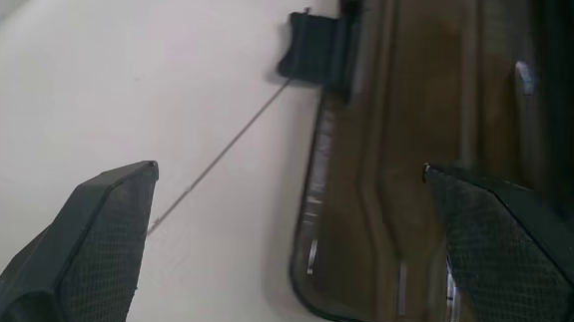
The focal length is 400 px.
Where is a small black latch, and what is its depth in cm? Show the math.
Pixel: (319, 58)
Edge pixels: (292, 36), (357, 47)
Apparent size = sqrt((357 - 292)^2 + (47 - 36)^2) = 66 px
Actual size ≈ 2.9 cm
Depth = focal length * actual size / apparent size = 400 * 2.9 / 66 = 17.6 cm
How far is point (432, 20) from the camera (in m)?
0.169
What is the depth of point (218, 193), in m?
0.156
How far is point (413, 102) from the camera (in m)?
0.153
